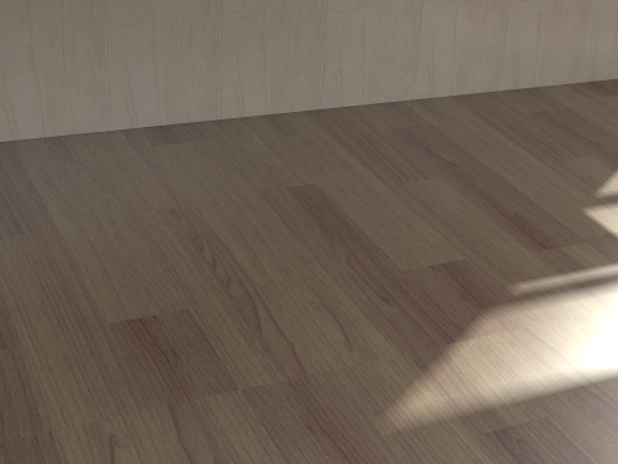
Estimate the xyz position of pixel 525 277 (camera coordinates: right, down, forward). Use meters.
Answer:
(0.47, 0.10, 2.41)

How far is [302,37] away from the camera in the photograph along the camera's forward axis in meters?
3.09

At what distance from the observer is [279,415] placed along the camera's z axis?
1933mm

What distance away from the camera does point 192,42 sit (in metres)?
2.97

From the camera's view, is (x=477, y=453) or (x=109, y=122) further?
(x=109, y=122)

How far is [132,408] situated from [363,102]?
1562 millimetres

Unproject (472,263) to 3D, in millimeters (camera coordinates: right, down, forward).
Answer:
(364, 70, 2451)

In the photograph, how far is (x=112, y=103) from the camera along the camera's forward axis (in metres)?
2.96

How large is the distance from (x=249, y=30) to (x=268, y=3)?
0.29 ft

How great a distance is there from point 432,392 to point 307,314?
34cm

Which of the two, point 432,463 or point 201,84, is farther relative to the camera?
point 201,84

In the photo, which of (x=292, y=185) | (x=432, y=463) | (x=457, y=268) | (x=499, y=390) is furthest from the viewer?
(x=292, y=185)

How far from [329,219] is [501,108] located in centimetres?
95

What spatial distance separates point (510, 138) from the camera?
3.11 metres

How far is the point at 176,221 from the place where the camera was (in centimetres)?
255

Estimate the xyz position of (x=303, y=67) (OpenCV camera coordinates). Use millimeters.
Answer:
(-14, -460, 3130)

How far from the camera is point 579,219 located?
268 cm

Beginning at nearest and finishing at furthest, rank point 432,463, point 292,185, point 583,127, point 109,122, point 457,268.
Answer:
point 432,463
point 457,268
point 292,185
point 109,122
point 583,127

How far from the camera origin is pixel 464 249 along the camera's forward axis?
8.22 feet

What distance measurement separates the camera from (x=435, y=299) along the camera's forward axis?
90.7 inches

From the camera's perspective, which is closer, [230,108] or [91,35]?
[91,35]

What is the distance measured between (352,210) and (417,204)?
0.17m

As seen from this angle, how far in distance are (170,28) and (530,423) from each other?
1.51 m
